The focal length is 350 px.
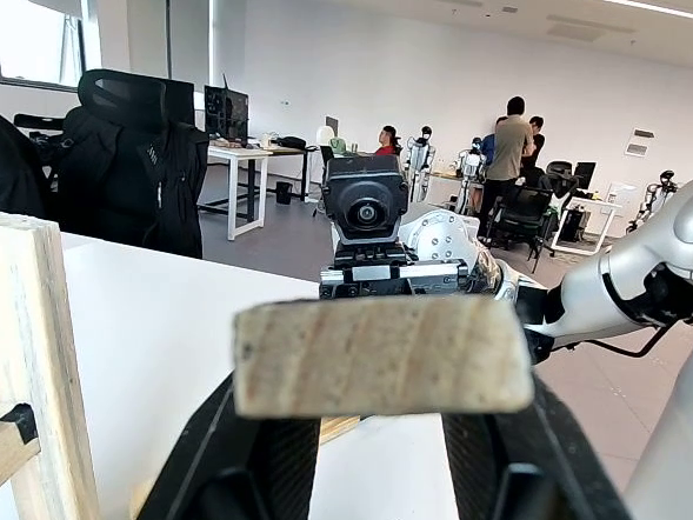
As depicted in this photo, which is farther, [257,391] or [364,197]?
[364,197]

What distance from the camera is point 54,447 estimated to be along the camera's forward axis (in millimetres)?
188

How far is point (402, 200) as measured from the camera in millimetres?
214

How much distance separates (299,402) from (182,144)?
128.9 centimetres

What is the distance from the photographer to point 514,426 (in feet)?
0.187

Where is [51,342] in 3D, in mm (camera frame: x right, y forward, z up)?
(-145, 181, -41)

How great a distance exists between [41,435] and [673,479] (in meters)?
0.343

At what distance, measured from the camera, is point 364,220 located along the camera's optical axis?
8.62 inches

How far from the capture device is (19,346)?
0.175 meters

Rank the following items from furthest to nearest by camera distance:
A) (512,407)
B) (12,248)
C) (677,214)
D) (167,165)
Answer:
(167,165)
(677,214)
(12,248)
(512,407)

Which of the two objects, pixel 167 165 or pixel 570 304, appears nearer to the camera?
pixel 570 304

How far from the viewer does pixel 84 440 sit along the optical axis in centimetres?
20.7

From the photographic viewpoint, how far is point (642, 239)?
26.2 cm

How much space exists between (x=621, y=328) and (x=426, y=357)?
1.048 feet

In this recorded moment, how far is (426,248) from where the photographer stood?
0.312 metres

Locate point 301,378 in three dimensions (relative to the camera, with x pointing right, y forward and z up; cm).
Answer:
(-0.7, 5.6, -1.9)

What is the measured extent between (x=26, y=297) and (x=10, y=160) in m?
0.947

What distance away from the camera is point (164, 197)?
1.144 m

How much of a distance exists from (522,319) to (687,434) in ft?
0.510

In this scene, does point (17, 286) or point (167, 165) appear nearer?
point (17, 286)

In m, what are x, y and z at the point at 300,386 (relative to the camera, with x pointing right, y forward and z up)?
(-0.007, 0.056, -0.020)

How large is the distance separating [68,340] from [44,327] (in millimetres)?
19

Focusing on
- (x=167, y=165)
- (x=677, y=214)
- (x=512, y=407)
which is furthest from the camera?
(x=167, y=165)
